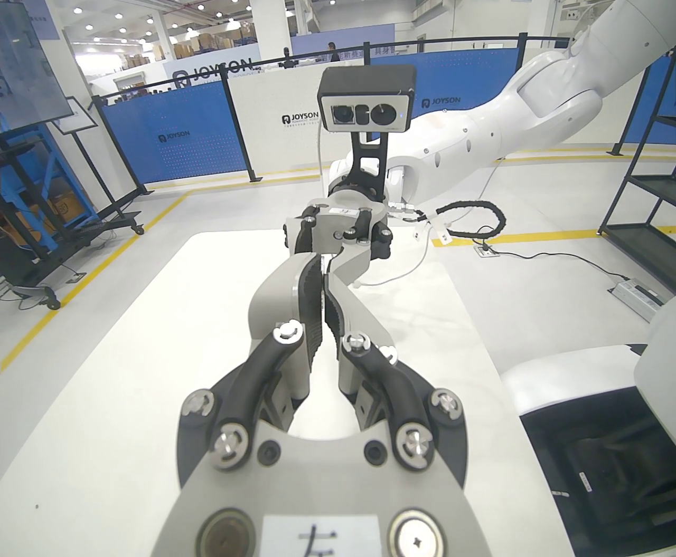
If I'm looking through this camera, how far away is the spot at pixel [231, 70]? Answer in m. Leave out the unit. Answer: 2.53
Work out whether the spot at pixel [304, 116] or the spot at pixel [168, 172] is the more distant one. Answer: spot at pixel [168, 172]
Quick one: the spot at pixel [61, 126] nearer the lens than the spot at pixel [94, 114]? True or false? Answer: true
